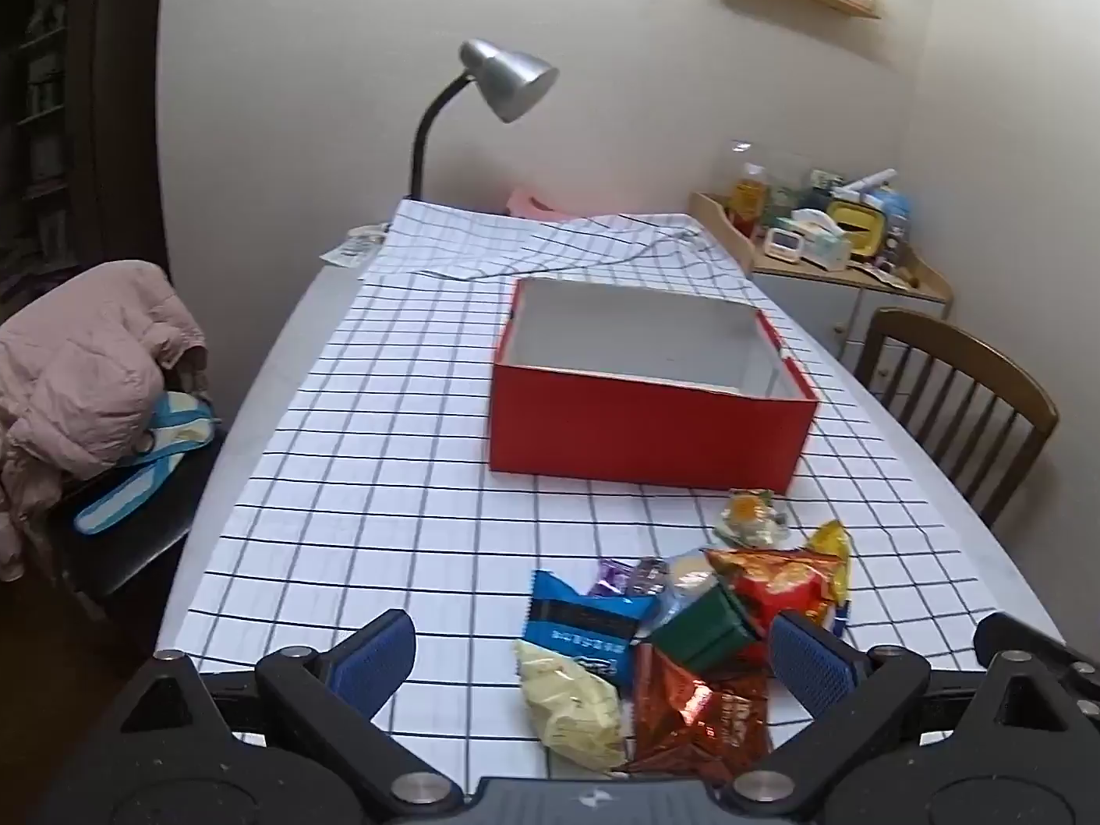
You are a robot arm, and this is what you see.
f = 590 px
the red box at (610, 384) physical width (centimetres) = 26.7
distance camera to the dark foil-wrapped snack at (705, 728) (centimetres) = 29.2
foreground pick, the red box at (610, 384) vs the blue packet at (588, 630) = blue packet
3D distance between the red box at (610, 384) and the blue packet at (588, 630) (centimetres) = 19.5
